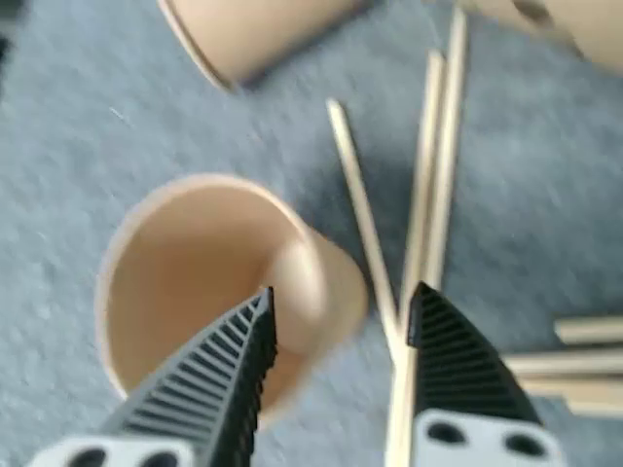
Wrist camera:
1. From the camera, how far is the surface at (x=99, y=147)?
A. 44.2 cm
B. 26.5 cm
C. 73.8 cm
B
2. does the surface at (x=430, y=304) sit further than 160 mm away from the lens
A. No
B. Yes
A
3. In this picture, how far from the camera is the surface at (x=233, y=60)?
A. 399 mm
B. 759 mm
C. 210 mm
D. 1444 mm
C
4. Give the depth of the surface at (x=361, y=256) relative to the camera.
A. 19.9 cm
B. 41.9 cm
A
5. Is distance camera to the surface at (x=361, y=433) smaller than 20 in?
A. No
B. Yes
B
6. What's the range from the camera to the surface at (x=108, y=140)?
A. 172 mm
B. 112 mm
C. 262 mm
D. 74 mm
C
